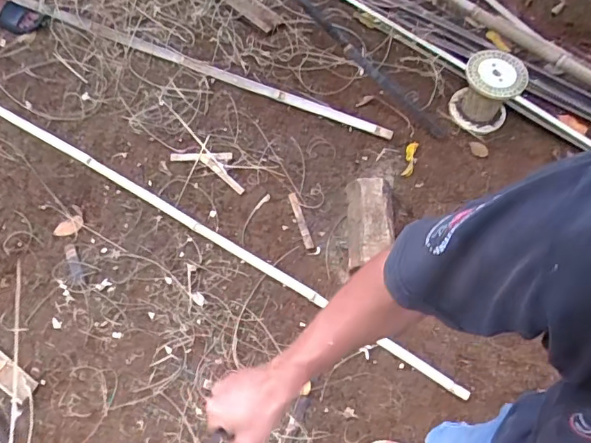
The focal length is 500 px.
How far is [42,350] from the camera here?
1.43 metres

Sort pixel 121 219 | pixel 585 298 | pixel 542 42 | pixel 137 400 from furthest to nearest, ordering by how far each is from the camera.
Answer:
1. pixel 542 42
2. pixel 121 219
3. pixel 137 400
4. pixel 585 298

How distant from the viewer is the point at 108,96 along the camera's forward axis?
1804 mm

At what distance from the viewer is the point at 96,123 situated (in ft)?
5.72

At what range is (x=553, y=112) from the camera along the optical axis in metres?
1.60

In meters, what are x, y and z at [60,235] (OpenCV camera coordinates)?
(-0.737, 0.042, 1.575)

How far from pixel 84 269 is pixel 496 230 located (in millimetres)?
1448

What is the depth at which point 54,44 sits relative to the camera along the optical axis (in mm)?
1884

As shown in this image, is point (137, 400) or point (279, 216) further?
point (279, 216)

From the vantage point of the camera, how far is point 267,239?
157.1 centimetres

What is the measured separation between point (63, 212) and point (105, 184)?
0.16 meters

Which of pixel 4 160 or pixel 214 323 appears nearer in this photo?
pixel 214 323

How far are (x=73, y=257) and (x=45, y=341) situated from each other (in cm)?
25.7

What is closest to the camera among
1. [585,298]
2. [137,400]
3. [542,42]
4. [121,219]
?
[585,298]

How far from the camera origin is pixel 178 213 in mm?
1594

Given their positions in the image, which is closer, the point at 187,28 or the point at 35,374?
the point at 35,374

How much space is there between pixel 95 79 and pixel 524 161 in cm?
152.1

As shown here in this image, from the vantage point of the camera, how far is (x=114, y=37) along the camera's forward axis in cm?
191.7

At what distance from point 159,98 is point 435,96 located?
95.5cm

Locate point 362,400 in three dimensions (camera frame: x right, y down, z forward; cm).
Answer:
(18.4, 48.9, 136.5)

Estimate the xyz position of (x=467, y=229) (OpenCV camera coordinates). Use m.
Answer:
(0.114, 0.005, 0.331)

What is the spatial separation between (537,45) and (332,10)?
0.75 metres

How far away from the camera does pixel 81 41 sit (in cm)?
189.6
